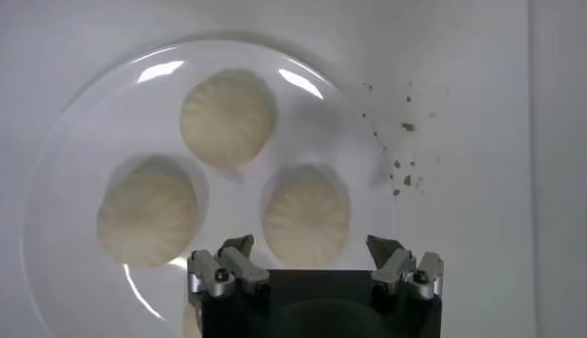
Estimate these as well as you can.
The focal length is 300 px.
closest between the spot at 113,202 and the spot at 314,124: the spot at 113,202
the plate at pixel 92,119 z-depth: 25.1 cm
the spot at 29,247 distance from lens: 24.5 cm
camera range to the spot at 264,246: 28.5 cm
